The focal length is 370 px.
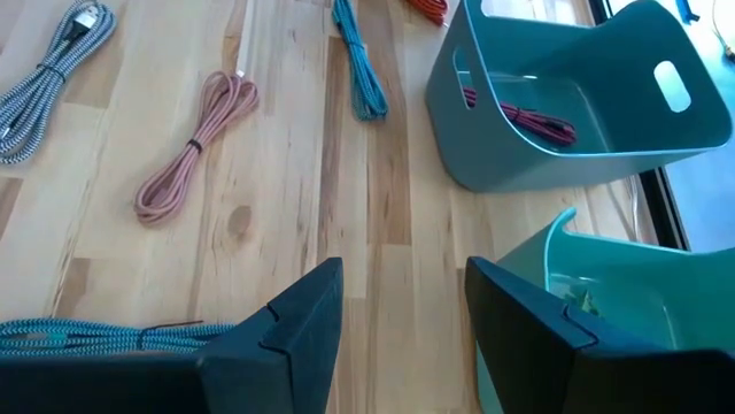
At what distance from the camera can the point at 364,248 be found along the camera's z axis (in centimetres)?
33.2

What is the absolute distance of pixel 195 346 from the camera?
255mm

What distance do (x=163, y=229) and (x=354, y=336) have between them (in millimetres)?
173

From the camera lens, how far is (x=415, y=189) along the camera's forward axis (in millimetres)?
369

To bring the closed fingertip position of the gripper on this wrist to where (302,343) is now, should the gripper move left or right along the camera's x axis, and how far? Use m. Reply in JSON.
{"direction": "left", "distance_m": 0.023}

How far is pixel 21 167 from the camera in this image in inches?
10.84

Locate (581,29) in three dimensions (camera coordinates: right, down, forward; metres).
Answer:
(0.233, -0.200, 0.415)

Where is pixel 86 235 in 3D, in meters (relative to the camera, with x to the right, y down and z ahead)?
(-0.214, 0.021, 0.272)

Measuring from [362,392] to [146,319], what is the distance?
0.556ft

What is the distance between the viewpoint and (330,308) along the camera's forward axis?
0.09 metres

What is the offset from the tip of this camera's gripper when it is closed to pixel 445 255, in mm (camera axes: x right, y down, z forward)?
(56, 28, 244)

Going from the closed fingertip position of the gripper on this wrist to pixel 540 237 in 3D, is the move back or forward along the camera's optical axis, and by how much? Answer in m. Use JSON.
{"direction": "forward", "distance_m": 0.148}

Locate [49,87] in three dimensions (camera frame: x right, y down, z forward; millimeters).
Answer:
(-259, -95, 293)

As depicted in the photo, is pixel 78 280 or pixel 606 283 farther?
pixel 606 283

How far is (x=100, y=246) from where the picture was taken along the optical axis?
272 mm

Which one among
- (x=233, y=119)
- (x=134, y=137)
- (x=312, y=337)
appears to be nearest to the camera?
(x=312, y=337)

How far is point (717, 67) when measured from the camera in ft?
7.41

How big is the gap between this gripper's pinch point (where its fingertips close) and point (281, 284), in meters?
0.21

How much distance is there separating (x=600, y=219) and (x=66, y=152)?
524 millimetres

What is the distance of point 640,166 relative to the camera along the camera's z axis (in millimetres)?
355

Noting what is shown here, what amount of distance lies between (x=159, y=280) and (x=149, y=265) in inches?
0.54

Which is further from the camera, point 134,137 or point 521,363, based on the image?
point 134,137

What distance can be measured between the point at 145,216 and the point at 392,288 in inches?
8.08

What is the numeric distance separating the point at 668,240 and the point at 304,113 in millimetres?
436

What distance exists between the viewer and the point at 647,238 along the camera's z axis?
43.4cm

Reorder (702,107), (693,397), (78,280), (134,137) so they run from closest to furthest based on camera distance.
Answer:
(693,397) < (78,280) < (134,137) < (702,107)
